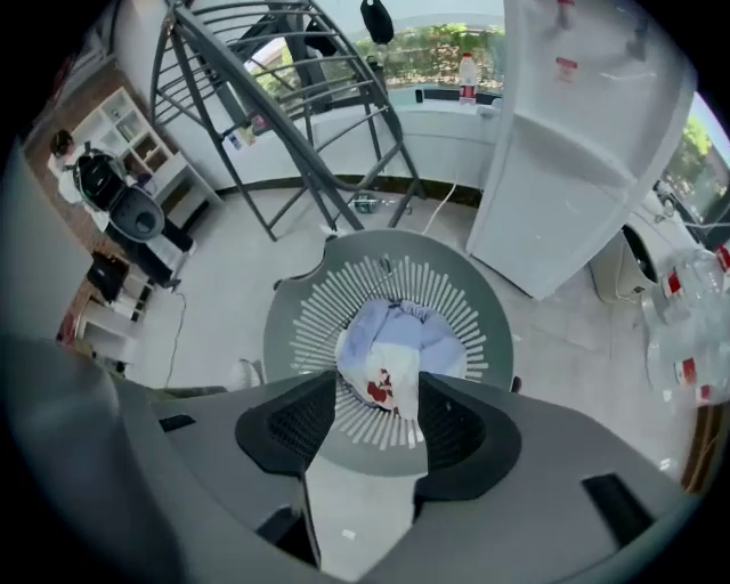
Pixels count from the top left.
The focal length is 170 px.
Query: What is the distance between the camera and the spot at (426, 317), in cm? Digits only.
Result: 36.5
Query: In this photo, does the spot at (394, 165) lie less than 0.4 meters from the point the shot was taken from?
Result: No
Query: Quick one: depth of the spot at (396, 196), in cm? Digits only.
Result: 80.9
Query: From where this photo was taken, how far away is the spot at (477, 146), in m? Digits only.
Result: 0.451
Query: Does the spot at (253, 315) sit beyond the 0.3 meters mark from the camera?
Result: Yes
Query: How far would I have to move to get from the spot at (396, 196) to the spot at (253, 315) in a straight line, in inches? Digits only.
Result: 34.0
